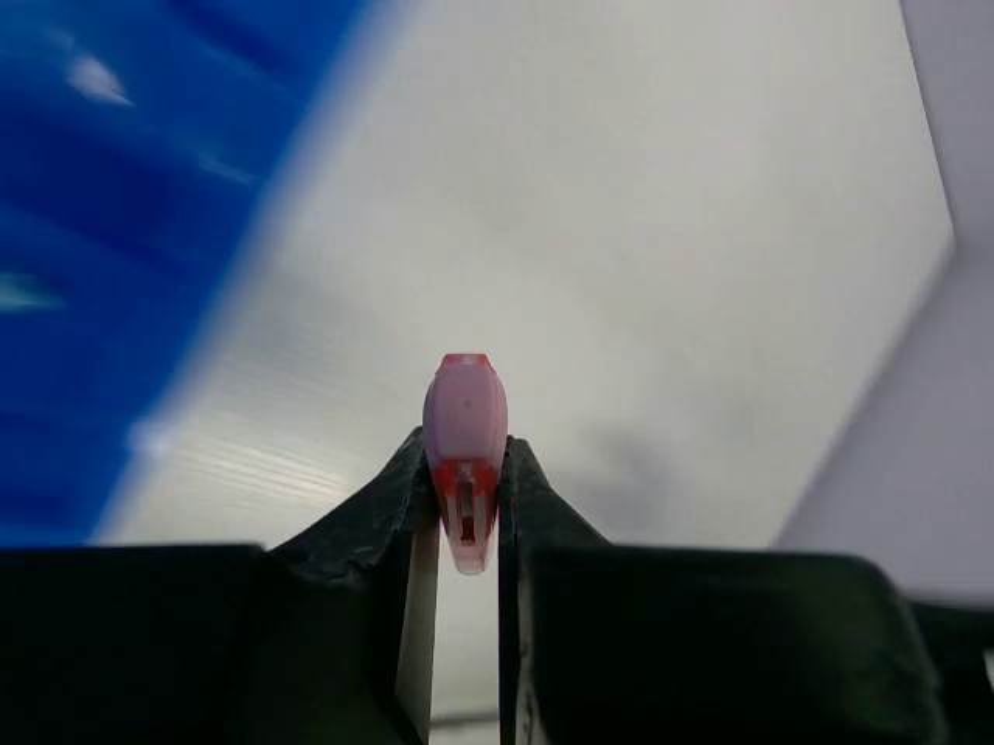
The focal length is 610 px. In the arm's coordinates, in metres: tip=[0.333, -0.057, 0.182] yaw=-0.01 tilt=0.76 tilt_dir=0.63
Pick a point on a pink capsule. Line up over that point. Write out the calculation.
Pink capsule: at (466, 422)
Spot straight below the gripper: (254, 280)
Gap right in the picture ≈ -0.023 m, after correcting for the viewing angle (in raw pixels, the point is right of the landing spot)
Gap up in the picture ≈ 0.030 m, after correcting for the viewing angle (in raw pixels, the point is below the landing spot)
Picture right, in the arm's axes = (cos(yaw), sin(yaw)) = (cos(-0.01), sin(-0.01)) = (1.000, -0.010)
Picture up, in the arm's axes = (-sin(yaw), cos(yaw)) = (0.010, 1.000)
Move = gap right × picture right + gap up × picture up = -0.023 × (1.000, -0.010) + 0.030 × (0.010, 1.000) = (-0.023, 0.030) m
Target = tip + move = (0.333, -0.057) + (-0.023, 0.030) = (0.310, -0.027) m
Length of the move = √((-0.023)² + 0.030²) = 0.038 m
Already lined up (within 0.02 m)? 0.038 ≥ 0.02, so no
